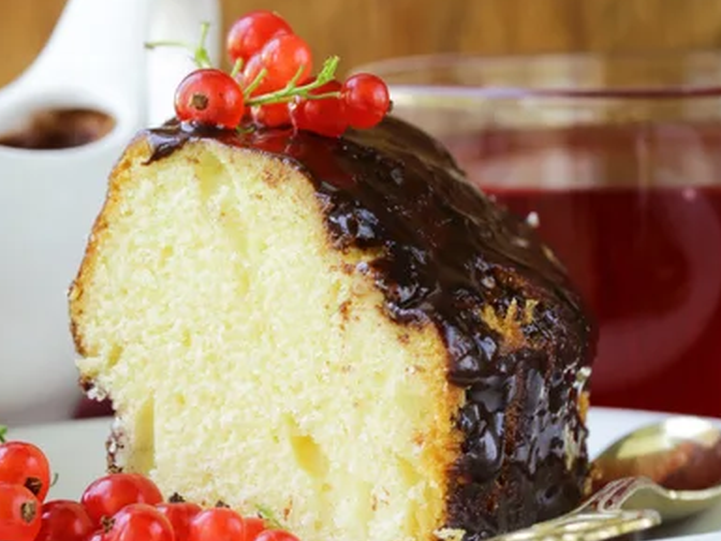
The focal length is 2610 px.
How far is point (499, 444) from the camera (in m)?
0.40
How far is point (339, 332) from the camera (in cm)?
40.2
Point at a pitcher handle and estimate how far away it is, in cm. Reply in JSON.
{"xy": [130, 19], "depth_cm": 54.5}
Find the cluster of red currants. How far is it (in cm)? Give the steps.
Position in the image: (278, 85)
Edges: (188, 75), (388, 102)
Apparent size = sqrt((388 - 188)^2 + (102 - 75)^2) = 202 px
True size ≈ 3.2 cm
Distance = focal length * true size / apparent size = 2610 * 3.2 / 202 = 41.3 cm
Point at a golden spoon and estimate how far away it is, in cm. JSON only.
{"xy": [639, 487], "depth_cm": 41.1}
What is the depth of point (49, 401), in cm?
49.8
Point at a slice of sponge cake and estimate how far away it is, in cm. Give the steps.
Position in the image: (334, 339)
Edges: (94, 231), (585, 448)
Apparent size = sqrt((585 - 94)^2 + (448 - 231)^2) = 537 px
True size ≈ 8.4 cm
Distance = focal length * true size / apparent size = 2610 * 8.4 / 537 = 40.8 cm
